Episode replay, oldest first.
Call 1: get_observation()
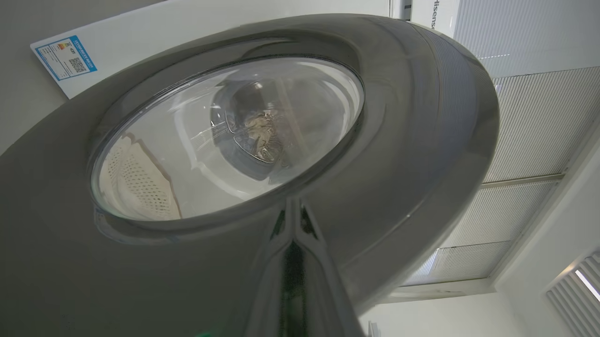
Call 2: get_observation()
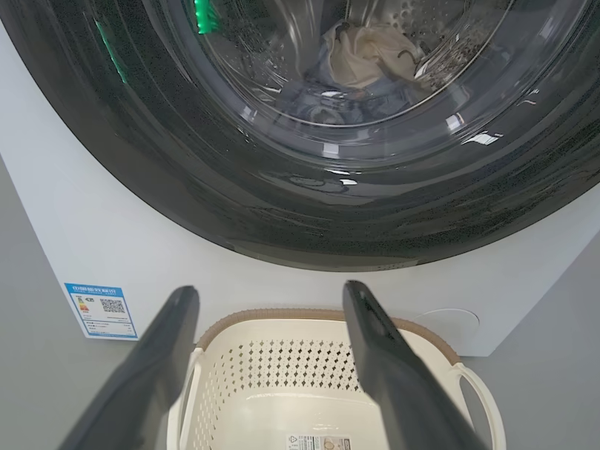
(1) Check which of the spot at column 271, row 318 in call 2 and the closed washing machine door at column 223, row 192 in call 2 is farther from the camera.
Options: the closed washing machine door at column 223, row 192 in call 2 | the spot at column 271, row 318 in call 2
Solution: the spot at column 271, row 318 in call 2
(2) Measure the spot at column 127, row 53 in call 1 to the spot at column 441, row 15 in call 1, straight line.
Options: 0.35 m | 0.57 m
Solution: 0.57 m
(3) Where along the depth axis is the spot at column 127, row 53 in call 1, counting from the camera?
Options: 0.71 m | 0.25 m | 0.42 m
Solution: 0.42 m
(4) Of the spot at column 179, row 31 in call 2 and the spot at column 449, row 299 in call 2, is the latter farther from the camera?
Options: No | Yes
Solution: Yes
